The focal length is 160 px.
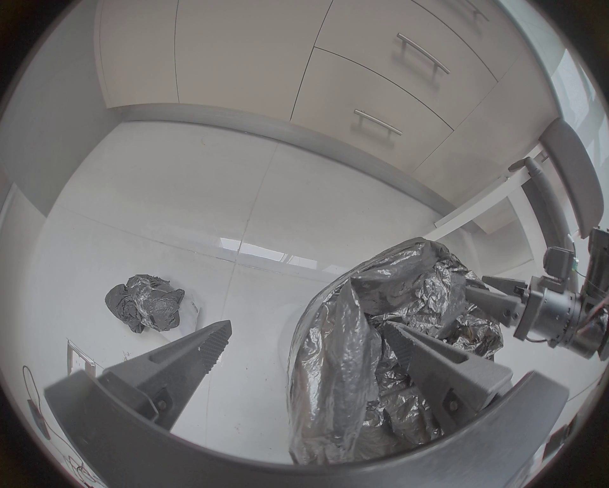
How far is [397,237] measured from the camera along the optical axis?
0.52 meters

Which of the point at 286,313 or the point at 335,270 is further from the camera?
the point at 335,270

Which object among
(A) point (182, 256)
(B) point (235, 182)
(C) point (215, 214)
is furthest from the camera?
(B) point (235, 182)

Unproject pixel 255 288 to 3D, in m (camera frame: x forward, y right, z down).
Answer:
(0.323, -0.100, 0.092)

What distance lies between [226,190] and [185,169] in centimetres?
15.3

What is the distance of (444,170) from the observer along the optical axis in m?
0.45

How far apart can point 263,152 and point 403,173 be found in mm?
515

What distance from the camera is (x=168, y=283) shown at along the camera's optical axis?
247 millimetres

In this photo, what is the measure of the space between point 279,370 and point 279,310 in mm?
122

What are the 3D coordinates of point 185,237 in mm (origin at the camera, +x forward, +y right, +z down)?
(315, -265, -14)

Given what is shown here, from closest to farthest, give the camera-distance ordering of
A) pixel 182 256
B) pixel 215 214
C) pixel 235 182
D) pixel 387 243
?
pixel 182 256, pixel 215 214, pixel 235 182, pixel 387 243

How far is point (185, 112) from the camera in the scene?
0.41m

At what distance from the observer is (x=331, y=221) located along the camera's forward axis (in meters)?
0.45

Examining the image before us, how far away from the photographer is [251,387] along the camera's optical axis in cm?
24.2

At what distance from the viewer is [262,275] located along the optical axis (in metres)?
0.34

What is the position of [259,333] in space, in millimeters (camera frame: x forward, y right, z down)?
(290, -88, 174)

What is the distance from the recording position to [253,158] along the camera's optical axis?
0.46 metres

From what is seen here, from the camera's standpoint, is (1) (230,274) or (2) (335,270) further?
(2) (335,270)

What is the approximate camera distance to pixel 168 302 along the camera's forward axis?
0.653ft

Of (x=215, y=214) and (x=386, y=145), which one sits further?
(x=386, y=145)

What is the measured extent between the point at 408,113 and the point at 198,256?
63.9cm

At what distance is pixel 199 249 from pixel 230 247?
0.07m

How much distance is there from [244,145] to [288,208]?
283 mm
